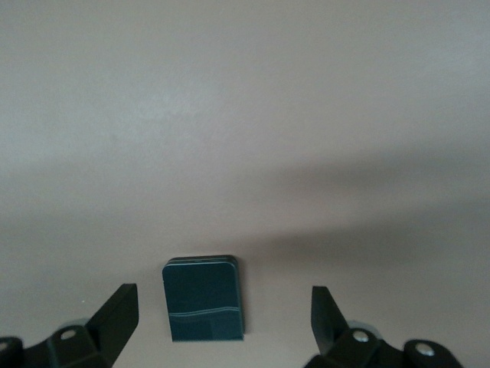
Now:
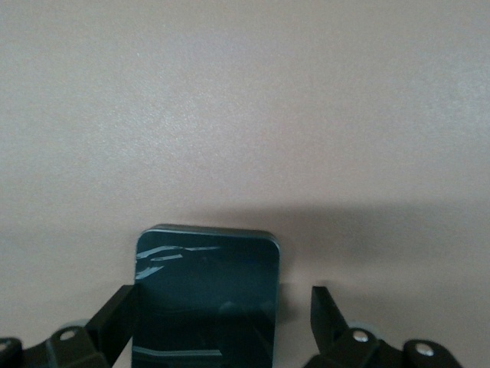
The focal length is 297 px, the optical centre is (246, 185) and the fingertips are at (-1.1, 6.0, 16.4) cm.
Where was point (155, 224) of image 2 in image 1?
[171, 258]
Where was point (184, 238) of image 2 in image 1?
[198, 268]
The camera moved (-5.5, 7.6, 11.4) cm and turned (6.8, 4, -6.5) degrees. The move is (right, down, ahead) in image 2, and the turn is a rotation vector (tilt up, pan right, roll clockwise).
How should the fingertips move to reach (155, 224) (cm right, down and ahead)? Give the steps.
Match in image 1: (171, 258)
Lens distortion: small
With the camera's turn undone = (171, 258) rotated by (-6.8, -4, 6.5) degrees = (135, 288)
Disparity in y = 288 − 224 = 64 px
Pixels from centre = 288 − 185 = 103 px
Depth = (focal length × move down − pixels from centre × move ahead) / disparity = (297 × 7.6 − 103 × 11.4) / 64 = (2257.2 − 1174.2) / 64 = 1083 / 64 = 16.9 cm
Right of the camera = (x − centre x) × depth / focal length = (155 − 246) × 16.9 / 297 = -5.2 cm
Down from the camera = (y − centre y) × depth / focal length = (224 − 185) × 16.9 / 297 = 2.2 cm
From the fingertips = (right, down, depth) − fingertips = (-5.2, 2.2, 16.9) − (-1.1, 6.0, 16.4) = (-4.1, -3.8, 0.5) cm
Between the fingers? no
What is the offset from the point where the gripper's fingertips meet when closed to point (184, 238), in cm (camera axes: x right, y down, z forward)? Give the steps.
Match in image 1: (198, 268)
Lens distortion: small
With the camera's turn undone = (198, 268) rotated by (-6.8, -4, 6.5) degrees = (162, 301)
Disparity in y = 301 − 238 = 63 px
Pixels from centre = 301 − 185 = 116 px
Depth = (focal length × move down − pixels from centre × move ahead) / disparity = (297 × 7.6 − 116 × 11.4) / 63 = (2257.2 − 1322.4) / 63 = 934.8 / 63 = 14.8 cm
Right of the camera = (x − centre x) × depth / focal length = (184 − 246) × 14.8 / 297 = -3.1 cm
Down from the camera = (y − centre y) × depth / focal length = (238 − 185) × 14.8 / 297 = 2.6 cm
From the fingertips = (right, down, depth) − fingertips = (-3.1, 2.6, 14.8) − (-1.1, 6.0, 16.4) = (-2.0, -3.4, -1.6) cm
Between the fingers? no
